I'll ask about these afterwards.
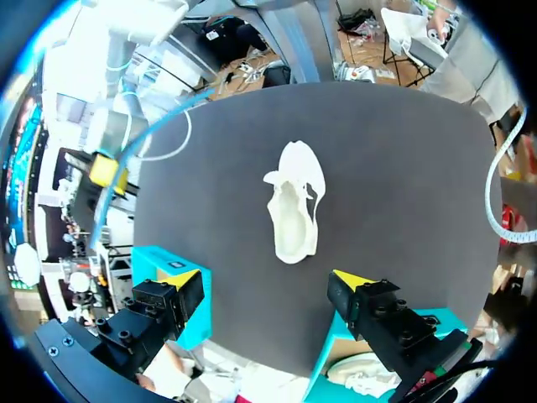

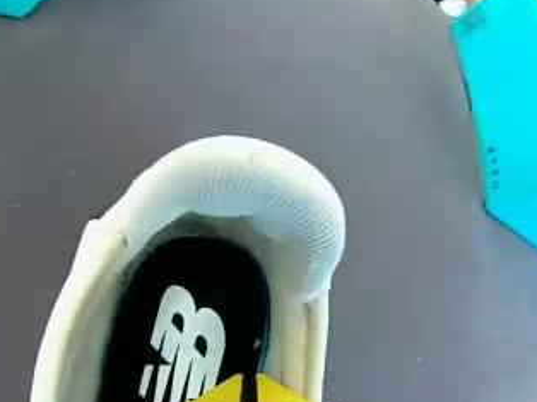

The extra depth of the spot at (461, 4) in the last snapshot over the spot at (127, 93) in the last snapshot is 93 centimeters.
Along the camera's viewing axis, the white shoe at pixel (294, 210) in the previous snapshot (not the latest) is 36 centimeters out.
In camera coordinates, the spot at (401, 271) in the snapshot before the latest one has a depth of 33 centimeters.
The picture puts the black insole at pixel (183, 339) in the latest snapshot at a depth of 12 centimeters.
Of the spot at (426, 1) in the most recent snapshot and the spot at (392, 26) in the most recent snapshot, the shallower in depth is the spot at (392, 26) in the most recent snapshot.
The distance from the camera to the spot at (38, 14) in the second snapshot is 18 centimeters.
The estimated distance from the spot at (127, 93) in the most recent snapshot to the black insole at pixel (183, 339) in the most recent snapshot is 14 centimeters.
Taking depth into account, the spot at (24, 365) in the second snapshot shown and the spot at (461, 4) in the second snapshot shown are 157 centimeters apart.
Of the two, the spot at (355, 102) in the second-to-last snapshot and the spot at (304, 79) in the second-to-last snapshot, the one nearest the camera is the spot at (355, 102) in the second-to-last snapshot.
